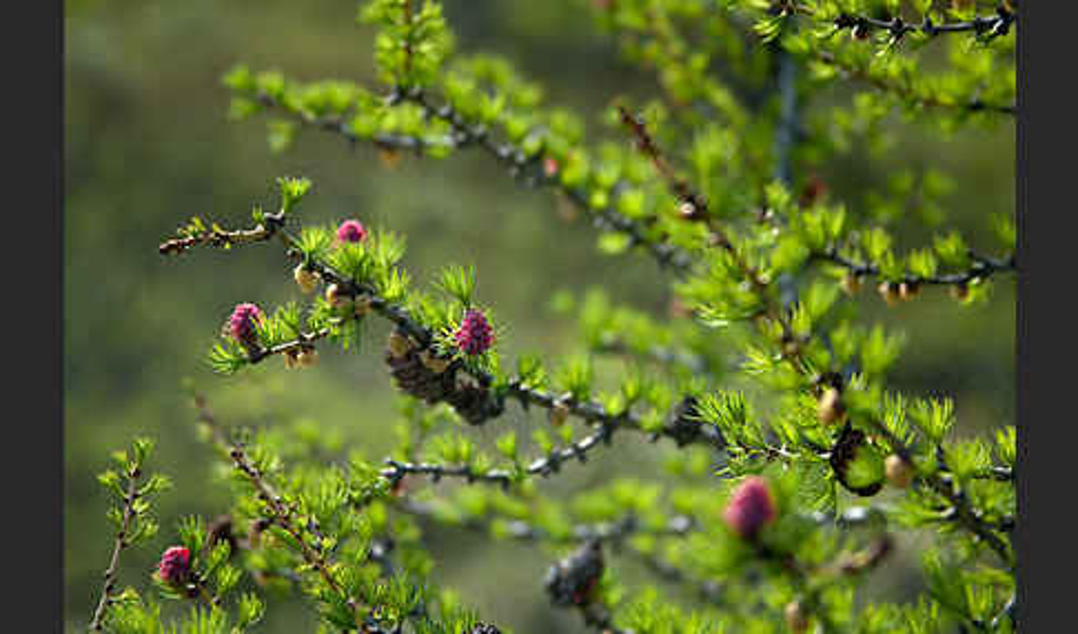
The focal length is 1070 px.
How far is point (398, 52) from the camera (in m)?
0.441
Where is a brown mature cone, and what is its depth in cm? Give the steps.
Location: (575, 575)
Opposite edges: (555, 604), (599, 542)
Size in pixels = √((599 − 555)² + (604 − 542)²) = 76 px
Actual size ≈ 2.8 cm
Depth = focal length × actual size / size in pixels = 1070 × 2.8 / 76 = 39.4 cm
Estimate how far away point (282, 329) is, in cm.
33.7
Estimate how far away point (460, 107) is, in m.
0.478
